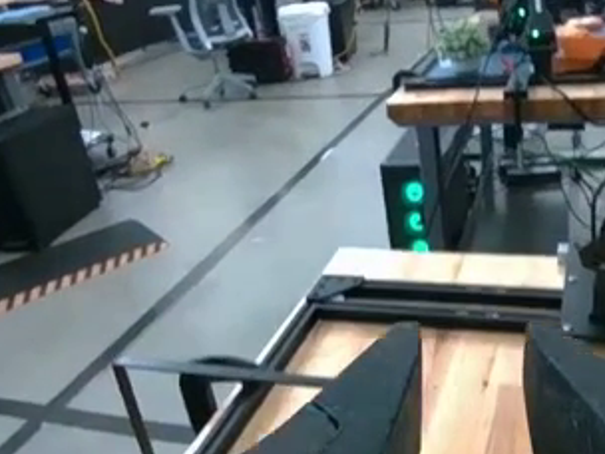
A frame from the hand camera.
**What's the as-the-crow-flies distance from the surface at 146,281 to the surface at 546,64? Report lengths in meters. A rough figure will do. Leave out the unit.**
2.0

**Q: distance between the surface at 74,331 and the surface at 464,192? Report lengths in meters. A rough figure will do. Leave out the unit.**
1.6

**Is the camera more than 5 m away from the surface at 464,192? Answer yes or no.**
No

